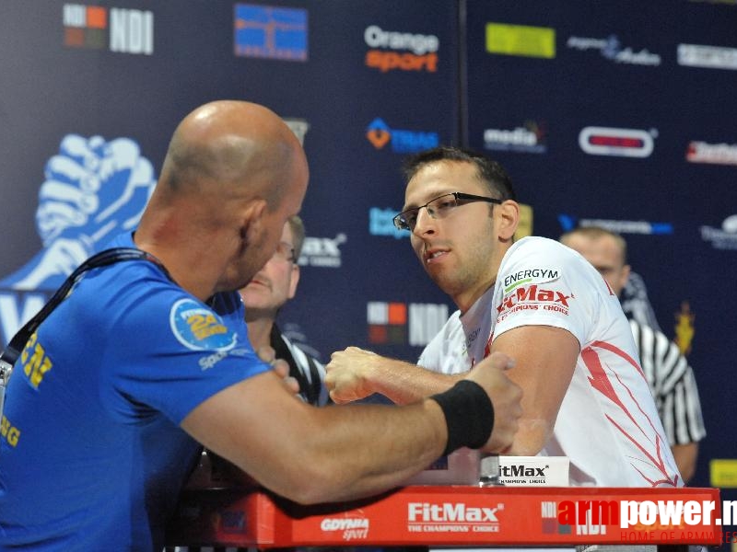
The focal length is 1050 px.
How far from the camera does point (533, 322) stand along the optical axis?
6.88 feet

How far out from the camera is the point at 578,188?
179 inches

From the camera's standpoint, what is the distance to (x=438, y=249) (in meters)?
2.64

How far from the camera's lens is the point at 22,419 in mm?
1507

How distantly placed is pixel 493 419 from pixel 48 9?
320 centimetres

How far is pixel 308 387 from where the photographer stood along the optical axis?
12.6 ft

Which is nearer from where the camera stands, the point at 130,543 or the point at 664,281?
the point at 130,543

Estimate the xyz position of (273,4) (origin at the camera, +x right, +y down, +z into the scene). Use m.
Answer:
(-0.39, -1.11, 4.27)

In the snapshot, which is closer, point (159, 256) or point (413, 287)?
point (159, 256)

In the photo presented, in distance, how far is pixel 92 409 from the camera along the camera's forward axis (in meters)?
1.43

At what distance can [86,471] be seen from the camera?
4.78 feet

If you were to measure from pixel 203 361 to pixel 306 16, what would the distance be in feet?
10.6

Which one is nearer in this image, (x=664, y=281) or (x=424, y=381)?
(x=424, y=381)

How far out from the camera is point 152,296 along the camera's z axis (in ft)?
4.53

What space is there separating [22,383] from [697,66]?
397 centimetres

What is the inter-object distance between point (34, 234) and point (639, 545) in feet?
9.82

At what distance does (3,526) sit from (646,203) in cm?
363

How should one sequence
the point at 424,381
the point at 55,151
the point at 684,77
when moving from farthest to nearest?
the point at 684,77 → the point at 55,151 → the point at 424,381

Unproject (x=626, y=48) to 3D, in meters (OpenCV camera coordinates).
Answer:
(1.15, -1.02, 4.69)

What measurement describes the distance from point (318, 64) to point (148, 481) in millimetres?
3050

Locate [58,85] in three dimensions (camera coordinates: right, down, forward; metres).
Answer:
(-1.19, -0.73, 4.02)

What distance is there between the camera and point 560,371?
2.05 metres

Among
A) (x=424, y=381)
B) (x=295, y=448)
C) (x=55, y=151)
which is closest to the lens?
(x=295, y=448)
